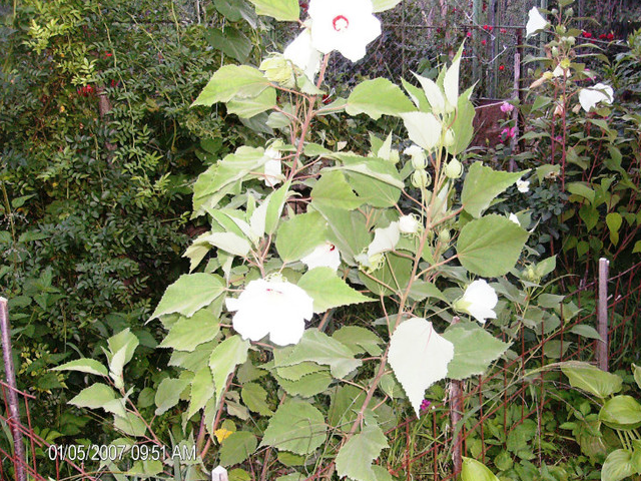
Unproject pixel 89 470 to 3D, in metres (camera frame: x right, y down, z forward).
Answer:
(-0.64, 0.63, 1.66)

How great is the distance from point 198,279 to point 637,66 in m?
3.04

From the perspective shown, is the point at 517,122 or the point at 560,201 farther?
the point at 517,122

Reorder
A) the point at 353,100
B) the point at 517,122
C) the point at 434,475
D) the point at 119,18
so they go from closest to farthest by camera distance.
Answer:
the point at 353,100
the point at 434,475
the point at 119,18
the point at 517,122

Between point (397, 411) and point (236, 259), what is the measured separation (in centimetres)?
74

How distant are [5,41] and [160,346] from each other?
1.35m

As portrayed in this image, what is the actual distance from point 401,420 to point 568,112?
154 cm

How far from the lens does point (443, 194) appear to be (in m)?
0.98

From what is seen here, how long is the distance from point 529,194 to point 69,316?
171 cm

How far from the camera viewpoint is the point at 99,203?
1860 millimetres

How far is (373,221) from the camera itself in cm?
109

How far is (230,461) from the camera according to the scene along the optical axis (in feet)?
3.99

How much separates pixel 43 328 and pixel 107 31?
0.92m

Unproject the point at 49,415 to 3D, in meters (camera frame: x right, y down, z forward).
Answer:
(-0.83, 0.53, 1.84)

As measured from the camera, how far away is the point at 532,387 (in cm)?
172

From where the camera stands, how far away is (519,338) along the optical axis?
6.50ft

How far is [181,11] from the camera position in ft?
6.97

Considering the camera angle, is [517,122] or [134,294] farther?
[517,122]

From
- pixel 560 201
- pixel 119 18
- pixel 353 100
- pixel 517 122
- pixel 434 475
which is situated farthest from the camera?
pixel 517 122

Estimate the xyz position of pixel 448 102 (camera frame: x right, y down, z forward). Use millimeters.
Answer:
(189, -204, 878)

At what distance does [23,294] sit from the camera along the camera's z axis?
69.5 inches

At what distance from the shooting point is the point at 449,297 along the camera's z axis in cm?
143

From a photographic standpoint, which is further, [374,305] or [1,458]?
[374,305]
